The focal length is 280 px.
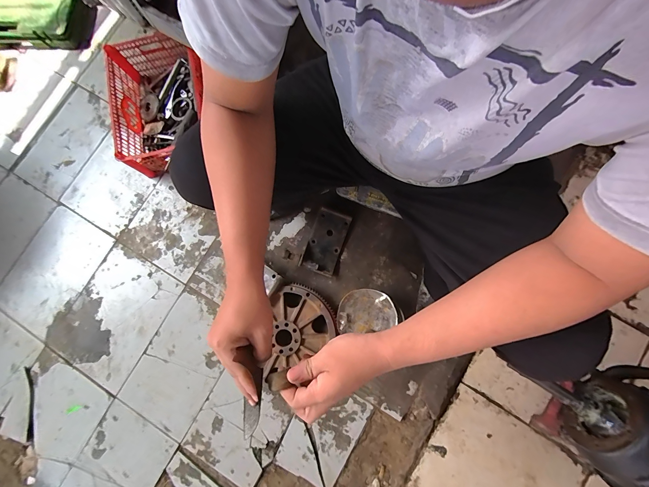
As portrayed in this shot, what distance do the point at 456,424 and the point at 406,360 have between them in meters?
0.646

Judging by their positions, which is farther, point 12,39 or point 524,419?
point 12,39

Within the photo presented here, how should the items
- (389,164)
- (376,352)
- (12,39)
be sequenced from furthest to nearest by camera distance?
(12,39)
(389,164)
(376,352)

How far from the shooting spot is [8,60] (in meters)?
0.865

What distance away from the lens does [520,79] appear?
0.646 feet

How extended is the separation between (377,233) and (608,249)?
62.6cm

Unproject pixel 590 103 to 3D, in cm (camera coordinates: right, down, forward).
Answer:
(17.6, -9.2, 18.3)

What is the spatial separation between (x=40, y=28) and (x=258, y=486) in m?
1.491

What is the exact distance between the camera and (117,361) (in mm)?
846

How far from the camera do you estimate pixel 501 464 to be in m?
0.752

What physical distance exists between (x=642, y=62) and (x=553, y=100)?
48 millimetres

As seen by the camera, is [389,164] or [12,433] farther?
[12,433]

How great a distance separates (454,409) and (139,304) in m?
0.996

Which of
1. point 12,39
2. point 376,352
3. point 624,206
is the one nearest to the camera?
point 624,206

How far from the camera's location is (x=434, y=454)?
76.1cm

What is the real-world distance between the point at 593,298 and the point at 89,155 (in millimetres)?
1292

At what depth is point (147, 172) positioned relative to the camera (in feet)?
2.904

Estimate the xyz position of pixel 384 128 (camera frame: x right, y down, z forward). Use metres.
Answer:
(0.076, -0.146, 0.349)

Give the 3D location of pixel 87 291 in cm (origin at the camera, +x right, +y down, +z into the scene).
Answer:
(-75.6, 15.3, 88.0)

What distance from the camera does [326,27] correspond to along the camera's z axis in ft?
0.790

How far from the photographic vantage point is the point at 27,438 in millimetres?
801

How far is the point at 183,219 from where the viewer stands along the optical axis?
905 mm
